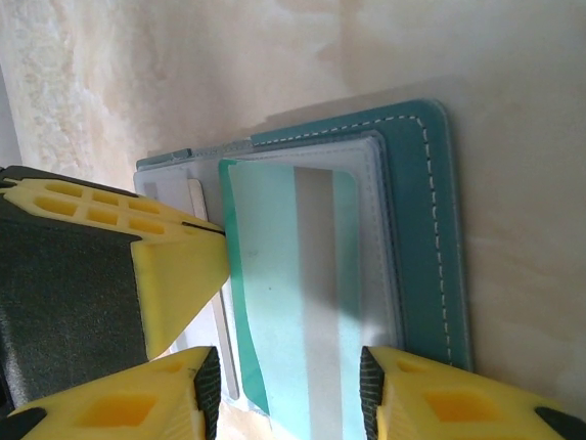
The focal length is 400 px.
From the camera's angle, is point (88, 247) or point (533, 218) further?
point (88, 247)

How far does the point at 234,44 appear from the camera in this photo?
121mm

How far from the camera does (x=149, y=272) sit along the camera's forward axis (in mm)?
102

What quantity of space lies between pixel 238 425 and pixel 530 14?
0.611 feet

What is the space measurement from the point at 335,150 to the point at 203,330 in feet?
0.34

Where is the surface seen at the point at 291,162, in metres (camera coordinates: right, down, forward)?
(0.000, -0.014, 0.100)

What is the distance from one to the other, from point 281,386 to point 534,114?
101 millimetres

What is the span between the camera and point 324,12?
0.303ft

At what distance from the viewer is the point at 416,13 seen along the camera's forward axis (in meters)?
0.08

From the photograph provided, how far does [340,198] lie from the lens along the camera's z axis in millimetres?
90

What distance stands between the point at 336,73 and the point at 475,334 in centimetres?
6.5

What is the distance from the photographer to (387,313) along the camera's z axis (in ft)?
0.29

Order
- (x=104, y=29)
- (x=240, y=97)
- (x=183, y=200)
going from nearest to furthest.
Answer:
(x=240, y=97), (x=183, y=200), (x=104, y=29)

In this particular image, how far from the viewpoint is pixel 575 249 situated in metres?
0.07

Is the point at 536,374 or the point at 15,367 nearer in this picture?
the point at 536,374

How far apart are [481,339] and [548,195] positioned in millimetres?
32

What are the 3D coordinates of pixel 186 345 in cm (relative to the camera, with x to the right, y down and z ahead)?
(-4.7, 5.5, 17.6)

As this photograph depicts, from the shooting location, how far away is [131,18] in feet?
0.57

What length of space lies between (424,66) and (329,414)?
92 millimetres

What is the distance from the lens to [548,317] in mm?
71

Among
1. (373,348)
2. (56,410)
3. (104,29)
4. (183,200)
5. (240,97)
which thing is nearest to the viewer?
(56,410)

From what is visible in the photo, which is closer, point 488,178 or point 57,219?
point 488,178

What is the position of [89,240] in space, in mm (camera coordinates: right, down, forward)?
(-48, 5, 94)
